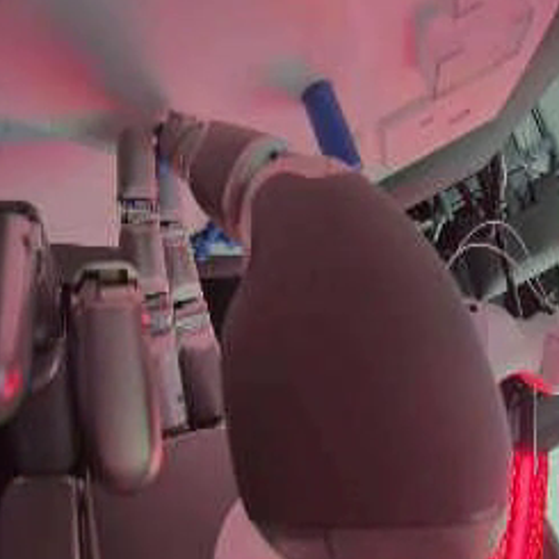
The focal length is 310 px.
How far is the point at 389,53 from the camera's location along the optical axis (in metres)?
0.144

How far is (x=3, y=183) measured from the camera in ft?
0.355

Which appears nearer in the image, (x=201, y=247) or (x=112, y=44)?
(x=112, y=44)

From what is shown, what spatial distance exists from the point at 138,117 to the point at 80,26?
5.0 cm

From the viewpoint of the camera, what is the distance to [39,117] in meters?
0.090

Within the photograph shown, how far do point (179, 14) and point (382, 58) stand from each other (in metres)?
0.113

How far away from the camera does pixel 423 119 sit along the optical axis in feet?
0.763

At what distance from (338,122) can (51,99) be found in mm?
120

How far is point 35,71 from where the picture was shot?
0.241 feet

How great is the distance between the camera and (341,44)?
0.420ft

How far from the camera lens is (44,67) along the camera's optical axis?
0.074m

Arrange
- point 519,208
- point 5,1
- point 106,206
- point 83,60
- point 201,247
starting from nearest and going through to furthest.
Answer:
1. point 5,1
2. point 83,60
3. point 106,206
4. point 201,247
5. point 519,208

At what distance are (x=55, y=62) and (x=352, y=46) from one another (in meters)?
0.130

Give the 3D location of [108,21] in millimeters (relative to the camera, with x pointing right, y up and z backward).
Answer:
(-54, 66, -73)

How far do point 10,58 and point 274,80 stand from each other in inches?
4.48

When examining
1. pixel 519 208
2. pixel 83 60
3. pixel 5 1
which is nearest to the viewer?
pixel 5 1

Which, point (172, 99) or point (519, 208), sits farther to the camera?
point (519, 208)

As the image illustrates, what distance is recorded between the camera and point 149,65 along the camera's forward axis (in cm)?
9.7

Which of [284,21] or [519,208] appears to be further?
[519,208]

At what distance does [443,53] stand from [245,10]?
107mm

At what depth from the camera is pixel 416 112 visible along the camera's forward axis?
220 mm

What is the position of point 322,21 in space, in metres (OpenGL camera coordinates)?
(0.021, 0.086, -0.111)

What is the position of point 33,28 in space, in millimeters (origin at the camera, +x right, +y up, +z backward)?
(-74, 61, -60)
